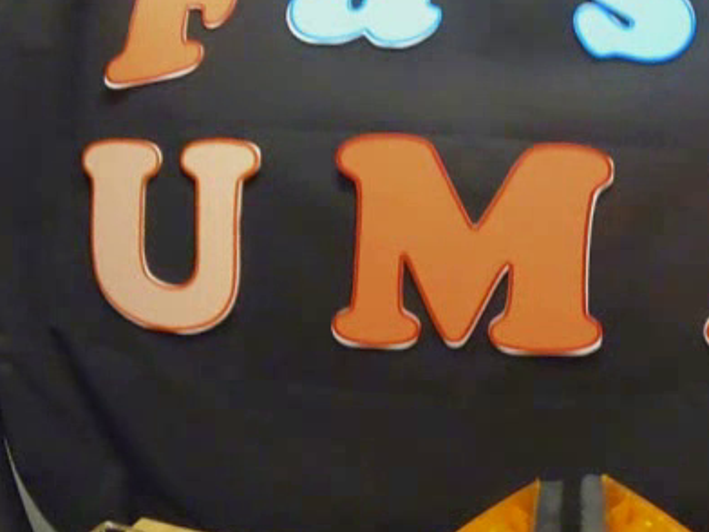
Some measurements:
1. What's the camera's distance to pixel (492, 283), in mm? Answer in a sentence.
Measured from the camera, pixel (492, 283) is 650mm away.
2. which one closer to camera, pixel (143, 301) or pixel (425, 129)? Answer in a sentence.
Between pixel (143, 301) and pixel (425, 129), the one closer to the camera is pixel (425, 129).
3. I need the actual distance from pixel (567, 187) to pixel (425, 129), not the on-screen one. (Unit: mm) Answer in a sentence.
Going straight from pixel (567, 187) to pixel (425, 129) covers 178mm.
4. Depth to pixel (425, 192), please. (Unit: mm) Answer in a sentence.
From the lens, pixel (425, 192) is about 646mm away.
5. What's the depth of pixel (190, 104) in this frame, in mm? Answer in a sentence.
The z-distance from the camera to pixel (190, 104) is 713mm.
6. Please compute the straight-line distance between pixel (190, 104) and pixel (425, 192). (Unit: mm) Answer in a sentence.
Pixel (190, 104) and pixel (425, 192) are 340mm apart.
